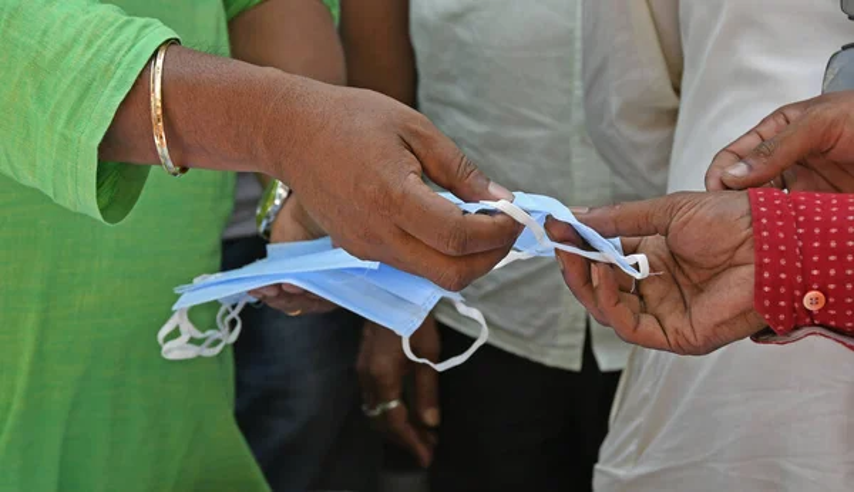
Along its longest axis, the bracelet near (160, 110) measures 65 mm.
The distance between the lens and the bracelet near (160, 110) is 755 mm.
